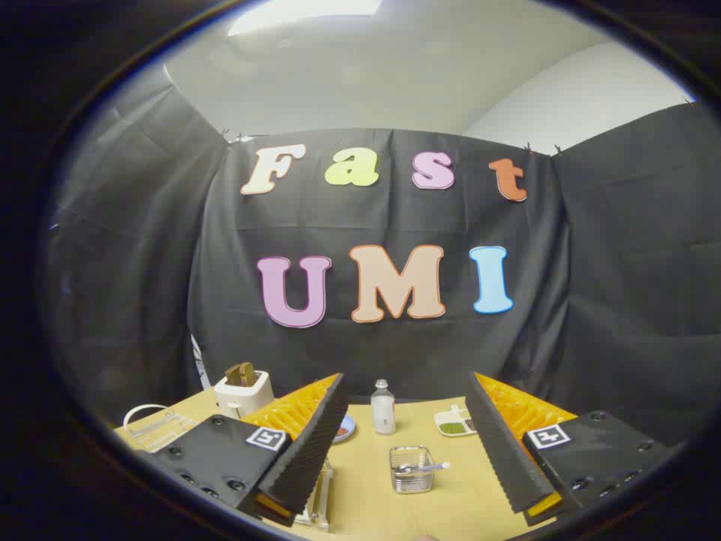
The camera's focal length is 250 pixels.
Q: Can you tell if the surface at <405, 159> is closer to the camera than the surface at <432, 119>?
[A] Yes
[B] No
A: [A]
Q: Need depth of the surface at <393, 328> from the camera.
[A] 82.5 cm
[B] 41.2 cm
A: [A]
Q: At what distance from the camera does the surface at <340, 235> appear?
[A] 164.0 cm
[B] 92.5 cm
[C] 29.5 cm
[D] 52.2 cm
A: [B]
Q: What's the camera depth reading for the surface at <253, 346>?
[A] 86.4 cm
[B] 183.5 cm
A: [A]
